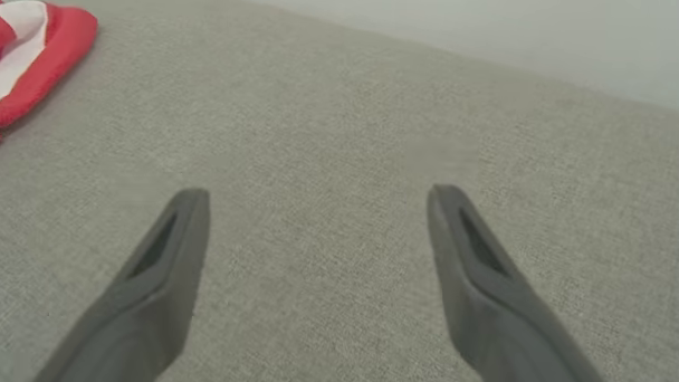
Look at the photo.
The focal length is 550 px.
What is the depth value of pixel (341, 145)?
299mm

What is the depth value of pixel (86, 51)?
402mm

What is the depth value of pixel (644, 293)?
220mm

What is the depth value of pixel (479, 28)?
533mm

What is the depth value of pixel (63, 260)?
254mm

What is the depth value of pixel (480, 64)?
378mm

